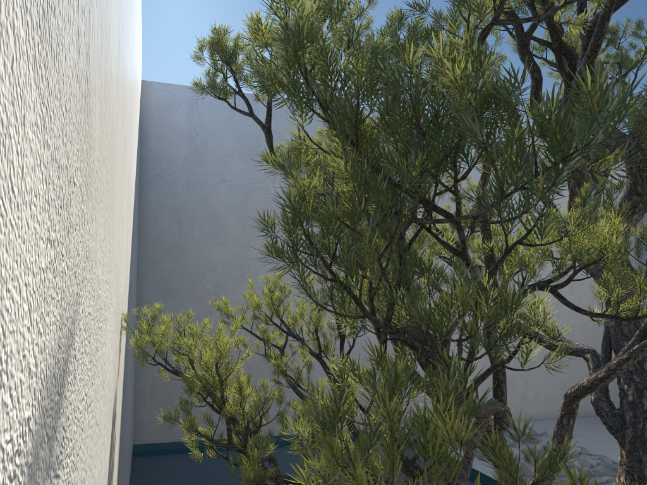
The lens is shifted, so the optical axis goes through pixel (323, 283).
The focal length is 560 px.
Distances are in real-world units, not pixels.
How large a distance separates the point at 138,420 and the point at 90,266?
3.79 metres

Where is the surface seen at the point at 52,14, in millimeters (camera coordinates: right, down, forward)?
(-192, -190, 396)

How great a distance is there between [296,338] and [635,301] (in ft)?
3.52

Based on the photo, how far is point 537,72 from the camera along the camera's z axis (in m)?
1.57

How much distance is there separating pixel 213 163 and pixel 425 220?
402cm

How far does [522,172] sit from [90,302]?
54cm

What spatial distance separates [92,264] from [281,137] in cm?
401

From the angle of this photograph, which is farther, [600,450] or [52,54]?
[600,450]

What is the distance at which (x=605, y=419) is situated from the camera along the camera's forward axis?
1.93 meters

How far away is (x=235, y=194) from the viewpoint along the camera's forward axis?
4450 millimetres

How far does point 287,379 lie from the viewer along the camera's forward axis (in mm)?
1887

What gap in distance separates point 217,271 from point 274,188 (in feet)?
2.69

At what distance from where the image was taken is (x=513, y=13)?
1564mm

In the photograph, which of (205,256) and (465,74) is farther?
(205,256)

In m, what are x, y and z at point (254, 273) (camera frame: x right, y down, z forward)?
(-0.55, -0.07, 4.48)

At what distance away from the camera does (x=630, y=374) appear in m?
1.93

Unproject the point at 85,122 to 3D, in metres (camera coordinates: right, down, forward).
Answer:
(-0.26, -0.18, 0.62)

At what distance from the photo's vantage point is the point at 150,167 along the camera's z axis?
168 inches

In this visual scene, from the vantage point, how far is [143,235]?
13.9 feet

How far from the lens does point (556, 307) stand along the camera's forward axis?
535 centimetres

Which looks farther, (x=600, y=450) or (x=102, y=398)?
(x=600, y=450)

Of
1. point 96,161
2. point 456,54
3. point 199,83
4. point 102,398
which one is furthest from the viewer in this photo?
point 199,83

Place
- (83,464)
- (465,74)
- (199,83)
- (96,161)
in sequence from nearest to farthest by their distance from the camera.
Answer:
(465,74) < (83,464) < (96,161) < (199,83)
